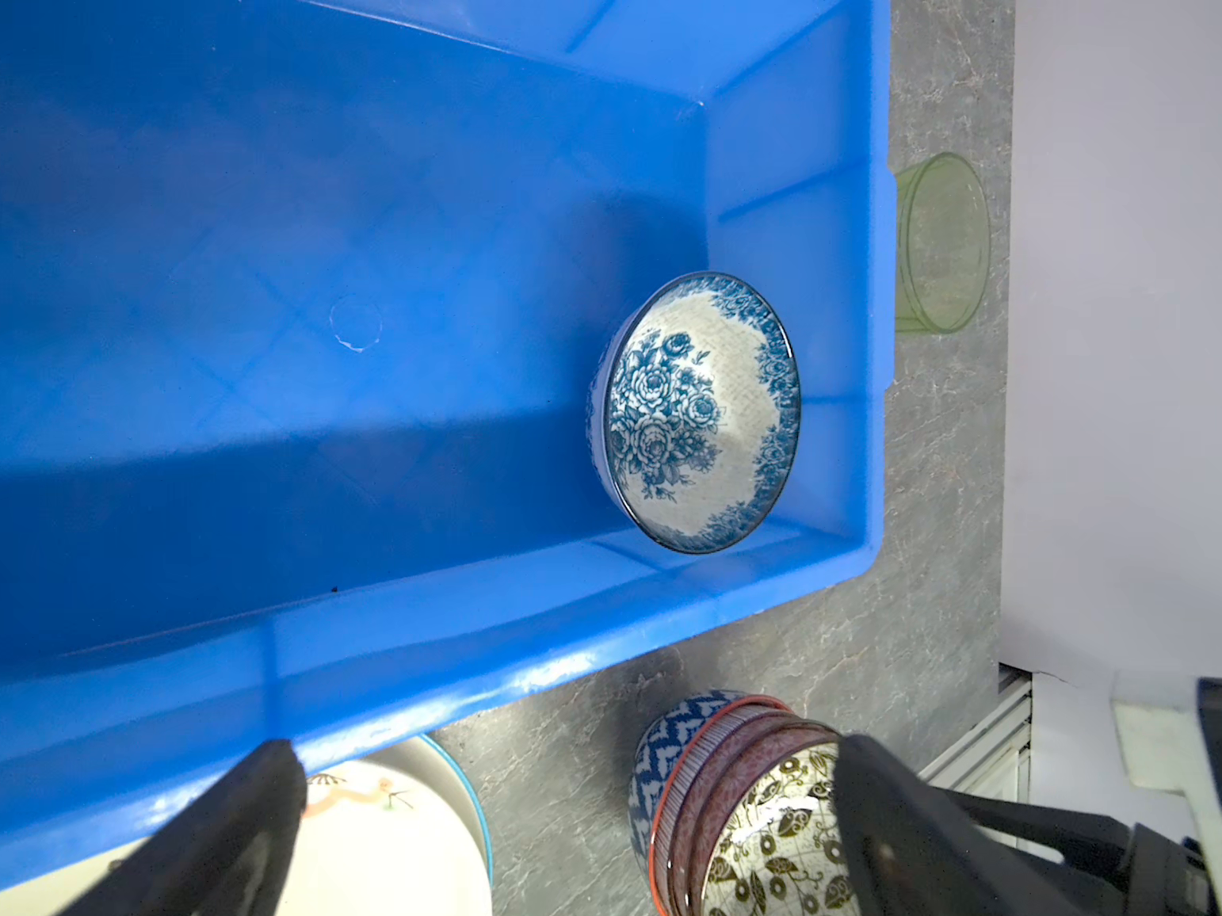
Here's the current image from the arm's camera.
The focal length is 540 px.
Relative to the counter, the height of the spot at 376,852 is 1.4 in.
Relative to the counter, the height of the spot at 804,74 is 2.7 in.
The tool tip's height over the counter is 6.4 in.
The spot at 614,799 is 0.0 in above the counter.
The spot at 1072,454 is 1.7 in above the counter.
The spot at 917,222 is 3.6 in above the counter.
